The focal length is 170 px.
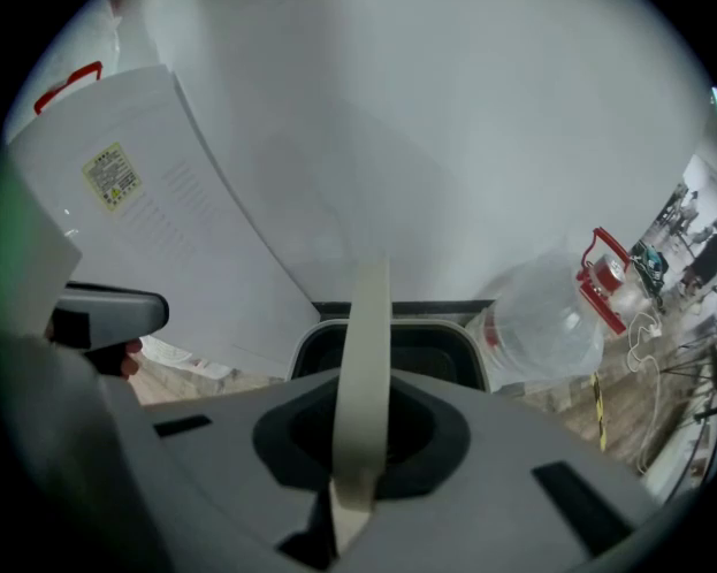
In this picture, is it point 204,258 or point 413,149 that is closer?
point 413,149

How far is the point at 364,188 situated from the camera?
26.8 centimetres

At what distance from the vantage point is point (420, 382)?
3.00 inches

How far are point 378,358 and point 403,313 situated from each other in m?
0.61

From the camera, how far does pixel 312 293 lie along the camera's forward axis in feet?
1.99

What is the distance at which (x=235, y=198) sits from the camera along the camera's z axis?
0.29m

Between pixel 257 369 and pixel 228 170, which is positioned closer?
pixel 228 170

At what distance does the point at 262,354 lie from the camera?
0.39 meters

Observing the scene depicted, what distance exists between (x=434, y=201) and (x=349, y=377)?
1.009 ft

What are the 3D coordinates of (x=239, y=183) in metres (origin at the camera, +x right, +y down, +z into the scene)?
(-0.222, -0.191, 0.260)

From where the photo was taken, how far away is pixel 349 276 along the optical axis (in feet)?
1.64

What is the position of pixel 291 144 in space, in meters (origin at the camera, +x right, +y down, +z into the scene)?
(-0.102, -0.213, 0.208)

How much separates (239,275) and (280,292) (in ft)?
0.51

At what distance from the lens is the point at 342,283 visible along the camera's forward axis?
53.3cm

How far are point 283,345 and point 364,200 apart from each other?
450 millimetres

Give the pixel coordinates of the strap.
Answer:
(366,357)

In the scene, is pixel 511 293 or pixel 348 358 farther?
pixel 511 293

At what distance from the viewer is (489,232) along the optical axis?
12.09 inches
